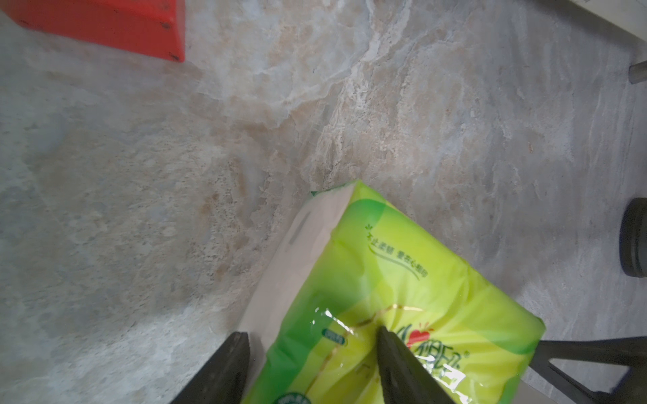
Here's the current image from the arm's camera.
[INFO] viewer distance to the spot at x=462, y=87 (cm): 17.6
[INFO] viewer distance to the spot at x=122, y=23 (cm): 8.0
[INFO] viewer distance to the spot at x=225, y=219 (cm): 11.5
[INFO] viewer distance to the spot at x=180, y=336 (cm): 10.9
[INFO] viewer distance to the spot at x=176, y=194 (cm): 10.6
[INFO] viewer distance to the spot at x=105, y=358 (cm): 9.9
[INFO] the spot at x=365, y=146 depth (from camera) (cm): 14.5
